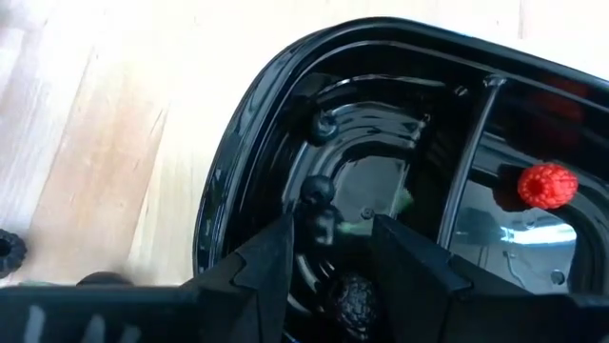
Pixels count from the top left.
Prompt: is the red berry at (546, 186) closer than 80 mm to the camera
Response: No

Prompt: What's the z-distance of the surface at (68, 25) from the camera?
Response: 162 mm

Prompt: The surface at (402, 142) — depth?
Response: 162 mm

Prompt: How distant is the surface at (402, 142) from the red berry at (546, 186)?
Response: 72 mm

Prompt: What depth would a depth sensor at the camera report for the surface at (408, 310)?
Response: 76 mm

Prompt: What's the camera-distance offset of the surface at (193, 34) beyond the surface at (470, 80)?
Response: 32 mm

